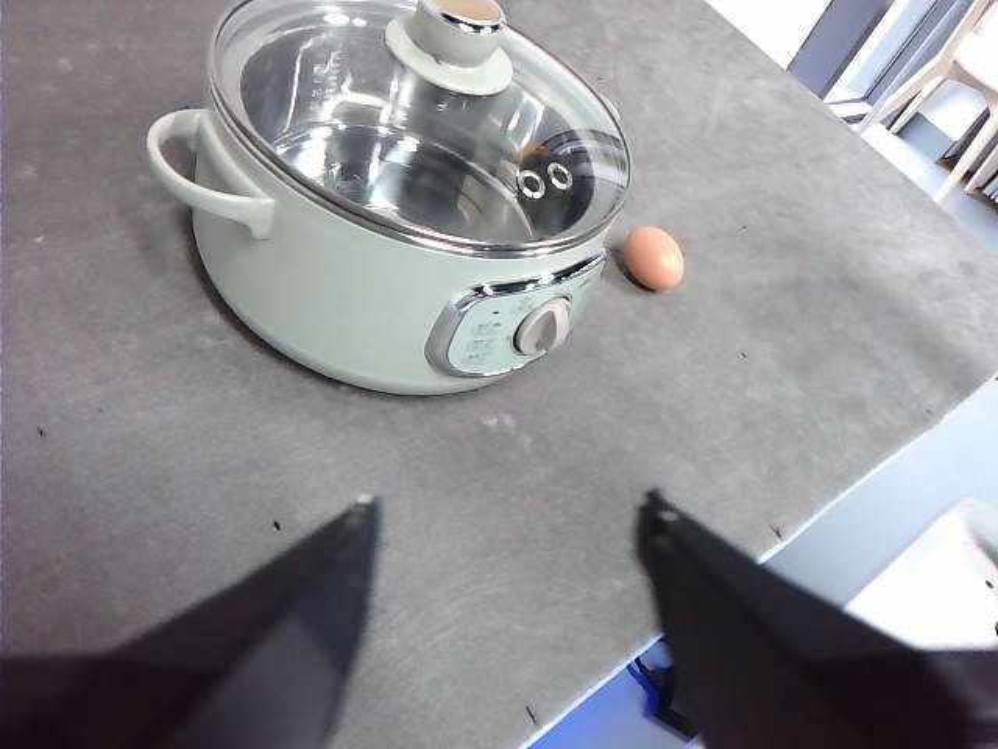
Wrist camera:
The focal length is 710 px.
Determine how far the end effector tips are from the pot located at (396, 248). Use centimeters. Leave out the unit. 21.9
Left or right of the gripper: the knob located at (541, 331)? right
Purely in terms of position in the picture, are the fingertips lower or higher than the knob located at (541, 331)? lower
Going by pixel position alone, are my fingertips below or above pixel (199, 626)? above
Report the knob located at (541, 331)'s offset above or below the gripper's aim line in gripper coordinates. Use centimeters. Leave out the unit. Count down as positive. 4.3
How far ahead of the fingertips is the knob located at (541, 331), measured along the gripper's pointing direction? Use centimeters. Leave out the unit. 26.3
